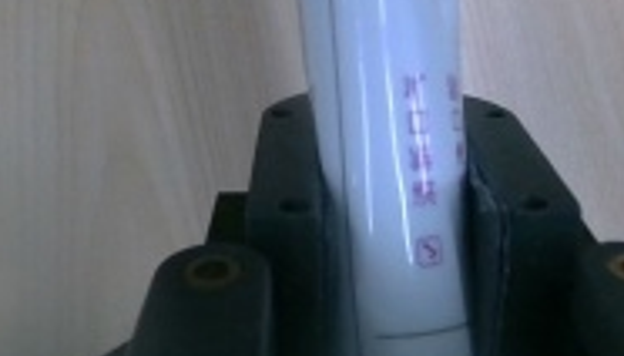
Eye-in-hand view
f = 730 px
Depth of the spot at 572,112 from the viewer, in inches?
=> 7 in
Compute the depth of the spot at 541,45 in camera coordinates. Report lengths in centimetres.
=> 18 cm
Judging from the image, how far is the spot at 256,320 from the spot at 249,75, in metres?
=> 0.12 m
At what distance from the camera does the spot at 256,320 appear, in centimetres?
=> 6 cm
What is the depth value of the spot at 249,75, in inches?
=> 7 in
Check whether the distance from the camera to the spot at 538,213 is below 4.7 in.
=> Yes
